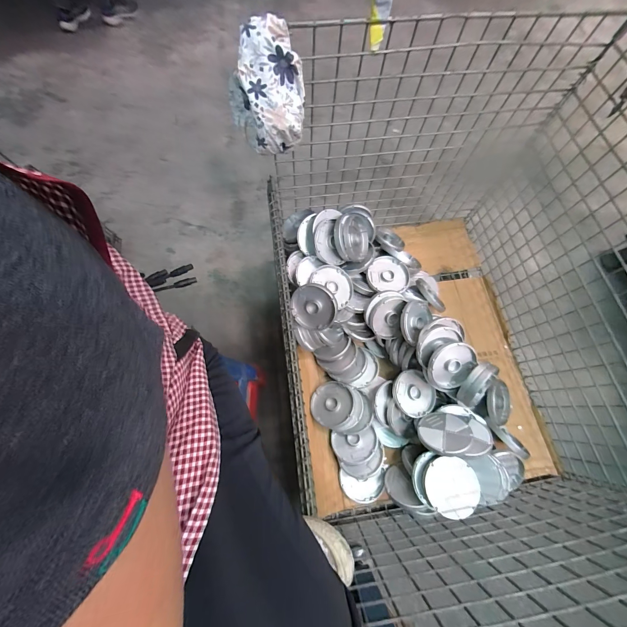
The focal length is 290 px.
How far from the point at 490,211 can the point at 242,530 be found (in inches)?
46.54

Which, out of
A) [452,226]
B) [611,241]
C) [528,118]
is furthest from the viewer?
[452,226]

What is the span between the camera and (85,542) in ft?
0.273

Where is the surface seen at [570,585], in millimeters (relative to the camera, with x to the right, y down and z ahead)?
(391, 413, 445)

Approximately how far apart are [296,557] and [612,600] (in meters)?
0.472

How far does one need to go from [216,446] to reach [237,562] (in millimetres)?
104

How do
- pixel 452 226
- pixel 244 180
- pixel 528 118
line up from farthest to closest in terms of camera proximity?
pixel 244 180 → pixel 452 226 → pixel 528 118

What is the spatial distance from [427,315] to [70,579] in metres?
0.946

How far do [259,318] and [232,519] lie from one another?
0.933 m

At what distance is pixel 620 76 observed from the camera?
23.91 inches

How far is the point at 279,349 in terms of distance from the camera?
3.877 feet

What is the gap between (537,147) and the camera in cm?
82.5

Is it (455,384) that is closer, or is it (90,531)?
(90,531)

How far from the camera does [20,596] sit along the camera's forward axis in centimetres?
7.3

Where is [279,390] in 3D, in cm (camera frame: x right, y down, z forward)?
(-13.5, 30.4, 115.2)

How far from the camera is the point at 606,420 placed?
751 mm

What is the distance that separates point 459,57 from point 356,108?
236 mm

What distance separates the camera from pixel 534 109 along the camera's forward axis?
29.91 inches

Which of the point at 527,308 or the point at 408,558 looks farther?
the point at 527,308

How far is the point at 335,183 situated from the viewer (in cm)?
88.4

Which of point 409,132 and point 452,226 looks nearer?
point 409,132

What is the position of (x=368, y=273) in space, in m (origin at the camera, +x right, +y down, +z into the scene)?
(0.179, -0.132, 0.926)

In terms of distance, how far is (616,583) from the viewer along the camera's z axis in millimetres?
434
